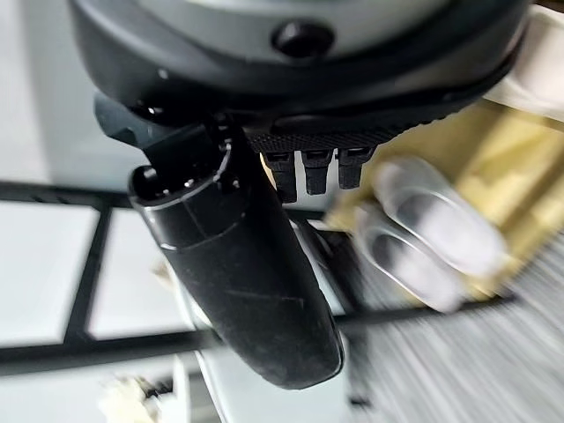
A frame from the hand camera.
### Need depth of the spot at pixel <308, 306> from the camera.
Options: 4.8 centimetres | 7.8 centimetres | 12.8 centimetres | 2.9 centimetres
7.8 centimetres

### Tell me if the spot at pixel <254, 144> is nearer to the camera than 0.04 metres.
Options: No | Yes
No

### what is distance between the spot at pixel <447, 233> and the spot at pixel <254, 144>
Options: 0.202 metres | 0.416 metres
0.416 metres

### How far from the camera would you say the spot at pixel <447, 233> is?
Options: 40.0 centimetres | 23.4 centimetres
40.0 centimetres

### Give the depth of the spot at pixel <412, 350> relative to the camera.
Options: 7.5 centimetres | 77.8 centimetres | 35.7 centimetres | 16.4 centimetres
77.8 centimetres

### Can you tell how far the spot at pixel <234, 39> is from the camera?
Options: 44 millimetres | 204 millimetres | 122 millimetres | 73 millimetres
44 millimetres

